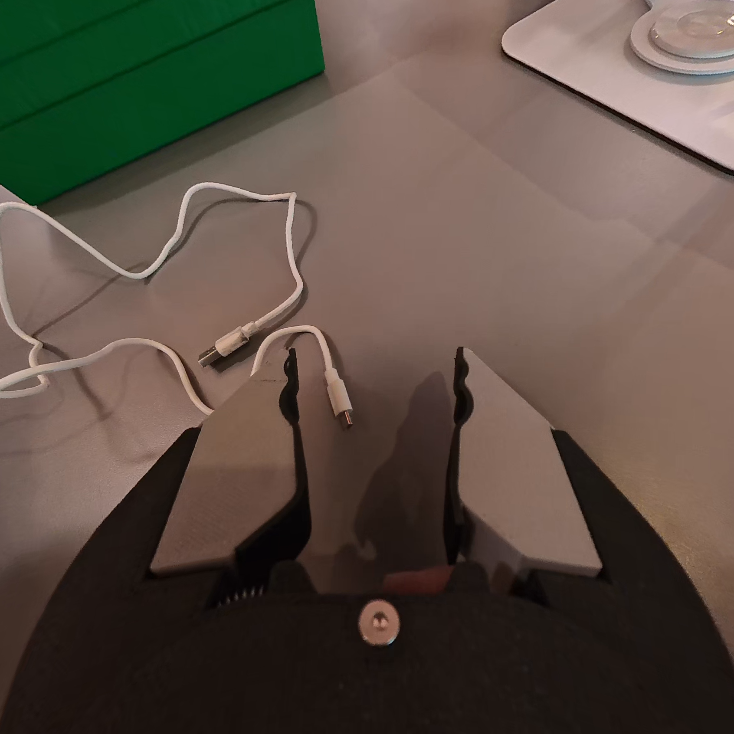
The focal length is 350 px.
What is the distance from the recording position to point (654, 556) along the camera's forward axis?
59 millimetres

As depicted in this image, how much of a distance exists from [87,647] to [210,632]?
1.9cm

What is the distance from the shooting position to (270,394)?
104 millimetres

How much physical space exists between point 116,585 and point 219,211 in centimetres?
25.4

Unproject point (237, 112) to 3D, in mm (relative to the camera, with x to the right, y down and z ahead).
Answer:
(-107, -211, 306)

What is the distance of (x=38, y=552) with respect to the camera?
169mm

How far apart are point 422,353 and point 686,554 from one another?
131 millimetres

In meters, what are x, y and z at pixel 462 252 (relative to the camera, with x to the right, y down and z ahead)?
(0.055, -0.065, 0.203)

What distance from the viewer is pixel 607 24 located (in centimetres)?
26.4

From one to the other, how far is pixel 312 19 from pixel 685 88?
10.24 inches

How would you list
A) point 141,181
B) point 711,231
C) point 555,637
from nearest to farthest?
point 555,637, point 711,231, point 141,181

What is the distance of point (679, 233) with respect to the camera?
0.182m

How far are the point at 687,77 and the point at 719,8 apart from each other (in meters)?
0.062

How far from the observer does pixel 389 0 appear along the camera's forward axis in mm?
343

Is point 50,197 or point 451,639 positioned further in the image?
point 50,197

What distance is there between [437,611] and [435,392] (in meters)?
0.124

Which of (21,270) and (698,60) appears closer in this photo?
(698,60)

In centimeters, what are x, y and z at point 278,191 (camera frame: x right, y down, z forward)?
(-6.2, -12.2, 25.4)

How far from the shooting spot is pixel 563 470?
7.7 cm

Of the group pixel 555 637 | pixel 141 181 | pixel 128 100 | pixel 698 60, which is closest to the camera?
pixel 555 637

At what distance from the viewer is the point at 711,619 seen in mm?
51

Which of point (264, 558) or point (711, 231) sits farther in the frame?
point (711, 231)

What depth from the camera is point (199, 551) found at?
0.204ft
